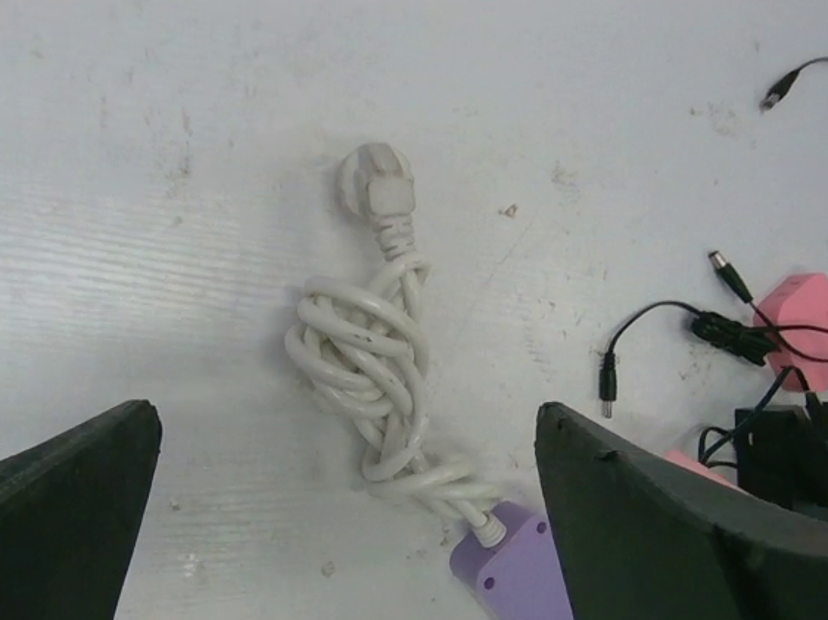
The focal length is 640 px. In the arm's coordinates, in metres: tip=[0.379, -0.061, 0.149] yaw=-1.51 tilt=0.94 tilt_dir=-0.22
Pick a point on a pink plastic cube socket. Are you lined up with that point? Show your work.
Pink plastic cube socket: at (800, 304)
Spot straight below the gripper: (244, 380)
Gap right in the image ≈ 0.325 m
Gap up in the image ≈ 0.040 m
Image right, in the arm's axes = (cos(yaw), sin(yaw)) = (cos(-1.51), sin(-1.51)) = (0.061, -0.998)
Image up, in the arm's axes = (-sin(yaw), cos(yaw)) = (0.998, 0.061)
Move = gap right × image right + gap up × image up = 0.325 × (0.061, -0.998) + 0.040 × (0.998, 0.061) = (0.060, -0.322) m
Goal = tip + move = (0.379, -0.061) + (0.060, -0.322) = (0.439, -0.383) m
Distance to move = √(0.060² + (-0.322)²) = 0.328 m
Lined up (within 0.02 m)? 0.328 ≥ 0.02, so no
